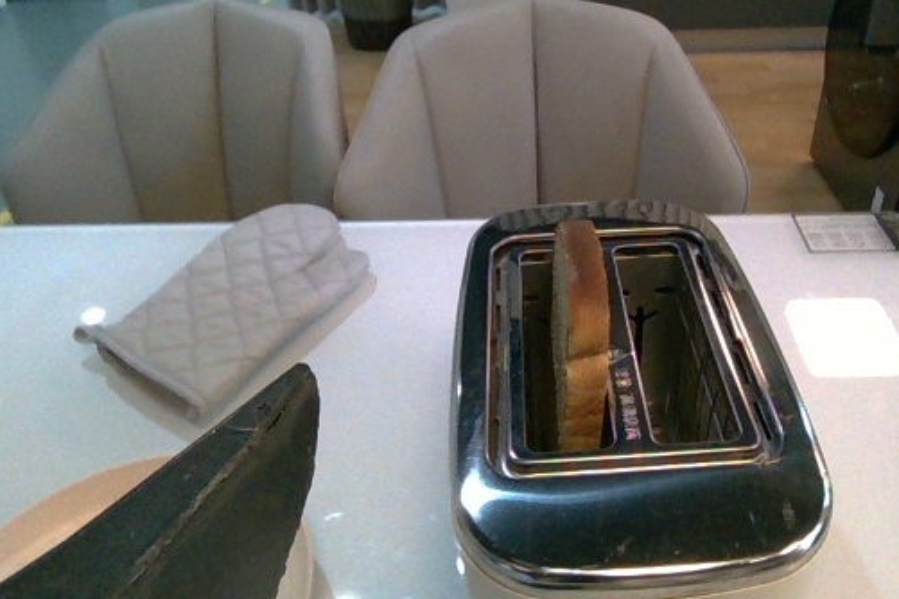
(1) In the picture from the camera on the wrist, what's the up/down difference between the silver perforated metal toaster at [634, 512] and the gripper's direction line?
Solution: The silver perforated metal toaster at [634, 512] is 15.9cm down.
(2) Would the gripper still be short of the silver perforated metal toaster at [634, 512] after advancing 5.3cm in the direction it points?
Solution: yes
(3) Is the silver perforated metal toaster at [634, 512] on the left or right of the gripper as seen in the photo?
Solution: The silver perforated metal toaster at [634, 512]? right.
